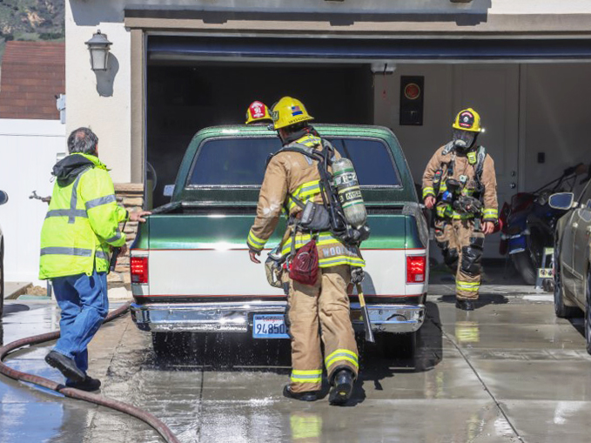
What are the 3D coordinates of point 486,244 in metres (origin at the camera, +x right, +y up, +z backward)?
(2.85, -0.35, -27.75)

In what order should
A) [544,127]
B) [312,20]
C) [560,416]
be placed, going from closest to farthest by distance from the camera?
[560,416]
[312,20]
[544,127]

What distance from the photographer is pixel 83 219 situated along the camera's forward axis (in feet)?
39.1

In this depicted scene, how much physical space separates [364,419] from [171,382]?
83.8 inches

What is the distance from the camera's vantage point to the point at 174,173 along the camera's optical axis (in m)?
33.7

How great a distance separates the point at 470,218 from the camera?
18.0 meters

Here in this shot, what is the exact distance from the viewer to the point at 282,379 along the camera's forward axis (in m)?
12.9

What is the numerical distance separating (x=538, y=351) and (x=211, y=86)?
19797 millimetres

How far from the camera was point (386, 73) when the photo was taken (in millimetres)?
24877

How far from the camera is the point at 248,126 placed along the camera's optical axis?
15563 mm

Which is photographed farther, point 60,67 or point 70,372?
point 60,67

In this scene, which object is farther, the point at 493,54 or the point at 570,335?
the point at 493,54

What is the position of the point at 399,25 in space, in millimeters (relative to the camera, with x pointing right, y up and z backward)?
(1170, 2211, -20946)

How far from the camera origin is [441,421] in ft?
36.0

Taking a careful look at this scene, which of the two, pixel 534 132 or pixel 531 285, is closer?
pixel 531 285

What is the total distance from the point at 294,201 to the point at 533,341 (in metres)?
4.30

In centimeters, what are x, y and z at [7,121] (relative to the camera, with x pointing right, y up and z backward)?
(-375, 130, -2416)

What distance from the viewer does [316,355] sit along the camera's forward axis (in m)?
11.7

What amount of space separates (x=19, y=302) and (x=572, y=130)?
10700 millimetres

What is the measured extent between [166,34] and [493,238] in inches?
329

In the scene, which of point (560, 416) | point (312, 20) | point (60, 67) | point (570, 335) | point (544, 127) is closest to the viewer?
point (560, 416)

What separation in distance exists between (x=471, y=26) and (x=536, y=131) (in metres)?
7.34

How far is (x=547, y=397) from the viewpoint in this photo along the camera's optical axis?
12.0 m
